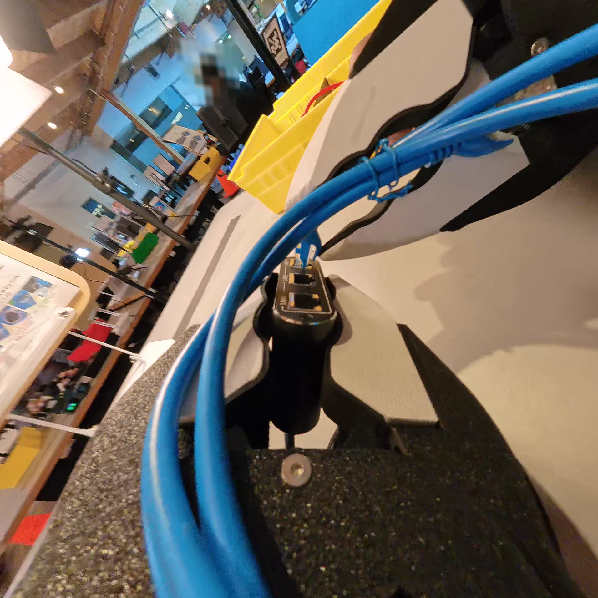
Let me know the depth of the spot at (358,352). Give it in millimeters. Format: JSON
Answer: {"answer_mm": 81}
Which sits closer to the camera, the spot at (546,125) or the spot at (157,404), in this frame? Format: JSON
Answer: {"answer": "spot at (157,404)"}
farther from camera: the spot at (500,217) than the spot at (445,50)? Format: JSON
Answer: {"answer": true}
